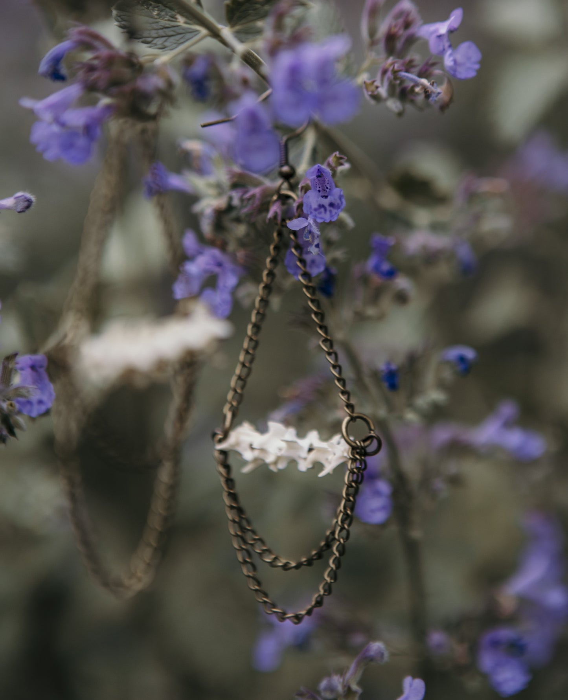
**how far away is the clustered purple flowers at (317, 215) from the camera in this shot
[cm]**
13.7 centimeters

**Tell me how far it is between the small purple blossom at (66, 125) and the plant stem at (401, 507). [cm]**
9.3 centimeters

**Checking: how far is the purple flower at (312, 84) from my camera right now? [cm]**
12.7 centimeters

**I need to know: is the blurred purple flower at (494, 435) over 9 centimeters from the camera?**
yes

